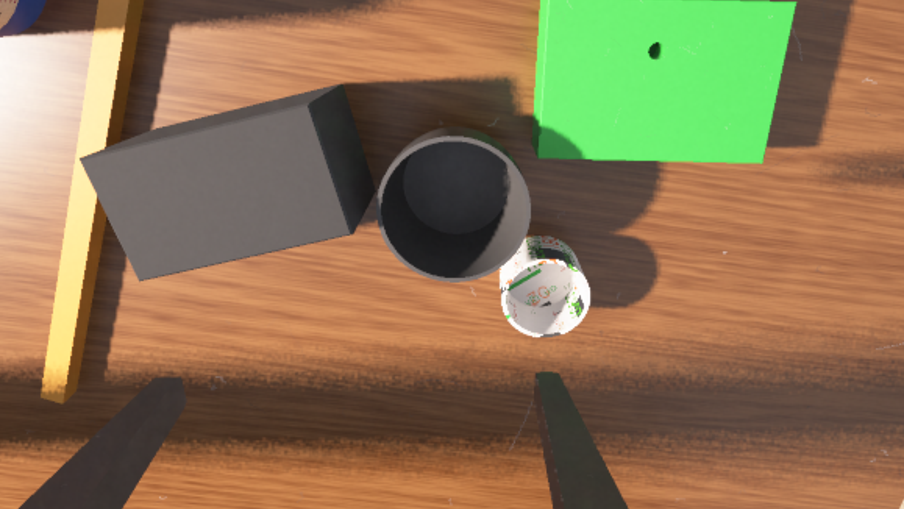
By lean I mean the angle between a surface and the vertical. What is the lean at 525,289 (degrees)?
Around 90 degrees
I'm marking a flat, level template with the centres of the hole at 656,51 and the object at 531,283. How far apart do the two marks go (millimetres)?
Around 106 mm
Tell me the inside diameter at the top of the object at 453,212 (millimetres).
Around 53 mm
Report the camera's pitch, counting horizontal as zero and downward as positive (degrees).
Around 67 degrees
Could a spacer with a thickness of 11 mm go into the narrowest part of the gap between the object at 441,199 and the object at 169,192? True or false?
False
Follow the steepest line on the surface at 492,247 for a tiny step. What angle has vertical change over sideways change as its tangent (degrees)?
Around 85 degrees
